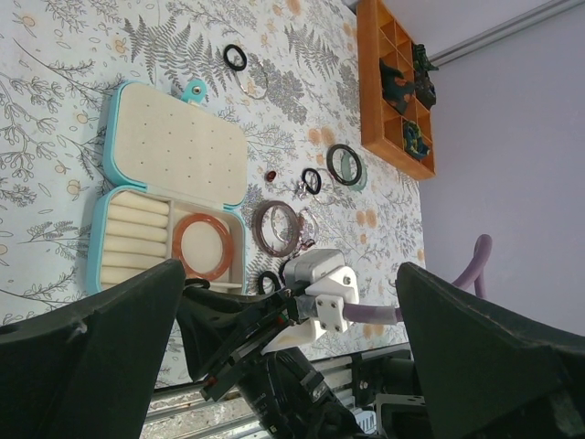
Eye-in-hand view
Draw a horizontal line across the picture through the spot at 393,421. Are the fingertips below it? No.
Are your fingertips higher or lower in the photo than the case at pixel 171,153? The fingertips are lower in the photo.
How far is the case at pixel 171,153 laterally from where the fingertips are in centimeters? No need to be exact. 12 centimeters to the left, roughly.
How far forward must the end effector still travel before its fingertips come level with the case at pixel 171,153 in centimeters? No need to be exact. Something like 21 centimeters.
